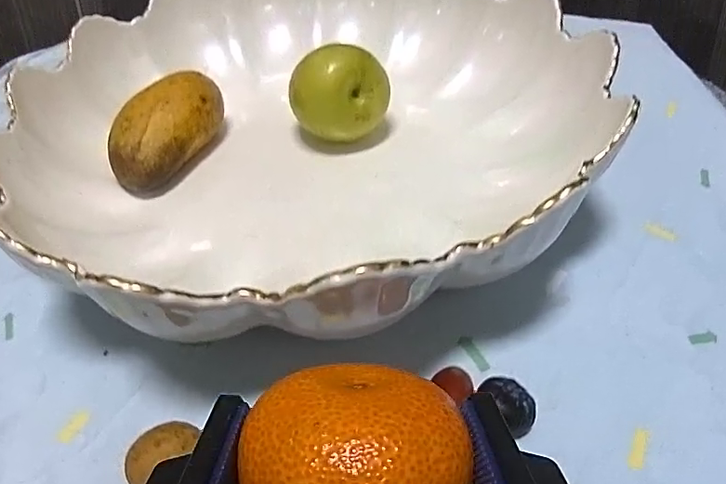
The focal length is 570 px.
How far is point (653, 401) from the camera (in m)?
0.173
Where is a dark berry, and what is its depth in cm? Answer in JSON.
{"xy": [522, 408], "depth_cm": 16.6}
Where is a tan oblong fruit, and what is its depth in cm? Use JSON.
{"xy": [166, 123], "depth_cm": 25.6}
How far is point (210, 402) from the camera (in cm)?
18.9
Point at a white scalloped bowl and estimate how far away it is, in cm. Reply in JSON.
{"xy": [496, 136], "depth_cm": 27.0}
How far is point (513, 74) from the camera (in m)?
0.278
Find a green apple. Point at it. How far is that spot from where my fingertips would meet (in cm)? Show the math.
Where the fingertips would meet: pixel (358, 415), depth ≈ 12.9 cm
Green apple: pixel (336, 89), depth ≈ 25.4 cm
Ahead = object depth − fingertip depth = 25.4 − 12.9 = 12.5 cm
Right of the fingertips ≈ -0.9 cm
Down from the fingertips ≈ -11.3 cm
Straight-line distance = √(ahead² + right² + down²) = √(12.5² + (-0.9)² + (-11.3)²) = 16.9 cm
